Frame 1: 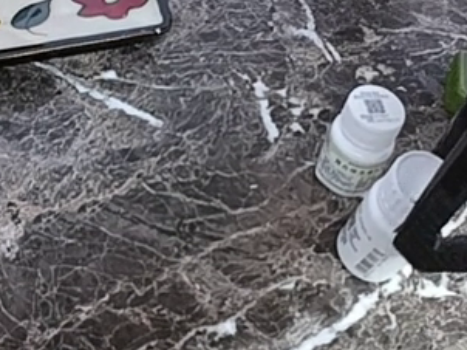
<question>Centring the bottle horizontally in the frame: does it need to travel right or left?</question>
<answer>Left</answer>
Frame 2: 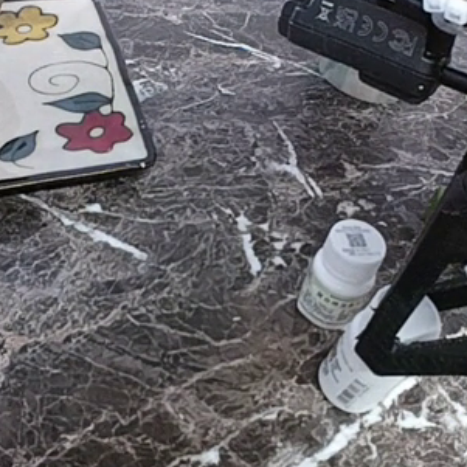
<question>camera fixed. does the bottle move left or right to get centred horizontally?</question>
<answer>Left</answer>
